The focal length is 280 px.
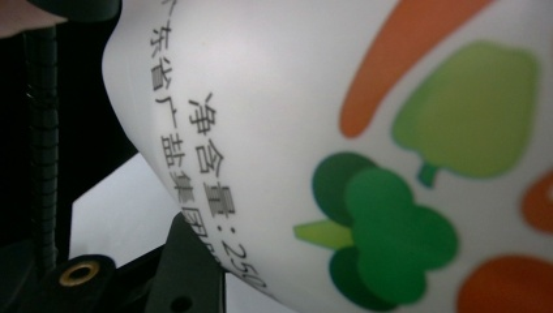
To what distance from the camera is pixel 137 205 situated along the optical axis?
305mm

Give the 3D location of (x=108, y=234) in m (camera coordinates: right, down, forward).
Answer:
(-0.172, 0.080, 0.290)

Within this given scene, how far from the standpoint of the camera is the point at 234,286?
187 mm

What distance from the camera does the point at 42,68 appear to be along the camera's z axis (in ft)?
0.371

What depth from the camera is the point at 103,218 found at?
1.036 feet

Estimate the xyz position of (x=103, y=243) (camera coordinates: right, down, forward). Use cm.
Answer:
(-17.3, 8.8, 28.3)

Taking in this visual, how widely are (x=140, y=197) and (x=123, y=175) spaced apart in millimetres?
77

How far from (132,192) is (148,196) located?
0.035 m

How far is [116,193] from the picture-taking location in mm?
343

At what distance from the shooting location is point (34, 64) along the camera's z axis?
0.112 m

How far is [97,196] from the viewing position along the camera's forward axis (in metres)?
0.362

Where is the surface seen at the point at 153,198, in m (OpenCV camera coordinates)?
(-0.130, 0.045, 0.300)

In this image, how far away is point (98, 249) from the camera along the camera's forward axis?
0.916 ft

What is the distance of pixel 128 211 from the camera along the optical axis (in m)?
0.304
